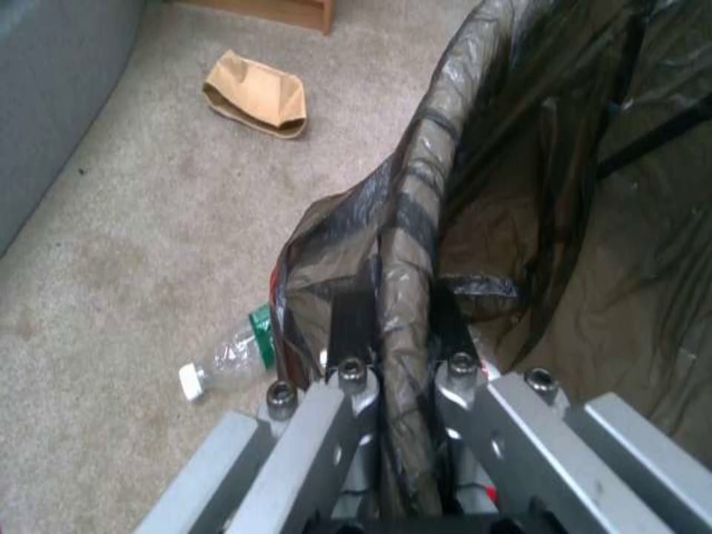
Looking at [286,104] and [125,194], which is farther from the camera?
[286,104]

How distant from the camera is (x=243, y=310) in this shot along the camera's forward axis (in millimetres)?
534

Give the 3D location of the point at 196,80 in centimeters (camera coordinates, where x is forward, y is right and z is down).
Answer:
(74.6, -32.9, -29.1)

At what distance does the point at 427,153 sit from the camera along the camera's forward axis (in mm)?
119

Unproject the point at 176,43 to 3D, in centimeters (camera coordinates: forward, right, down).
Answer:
(79.1, -39.3, -37.0)

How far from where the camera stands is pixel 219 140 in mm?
678

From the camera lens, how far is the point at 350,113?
0.76 meters

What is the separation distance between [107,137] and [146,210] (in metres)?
0.15

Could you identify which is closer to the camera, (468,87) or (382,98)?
(468,87)

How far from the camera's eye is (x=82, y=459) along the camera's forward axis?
42.1 cm

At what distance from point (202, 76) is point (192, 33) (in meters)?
0.13

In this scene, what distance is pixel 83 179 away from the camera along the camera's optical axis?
0.59 metres

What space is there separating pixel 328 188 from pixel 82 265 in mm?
383

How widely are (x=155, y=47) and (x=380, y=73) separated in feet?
1.60

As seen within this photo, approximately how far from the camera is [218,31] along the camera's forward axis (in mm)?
832

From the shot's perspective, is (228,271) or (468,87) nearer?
(468,87)

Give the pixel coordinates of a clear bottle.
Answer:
(225, 354)

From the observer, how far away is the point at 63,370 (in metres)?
0.46
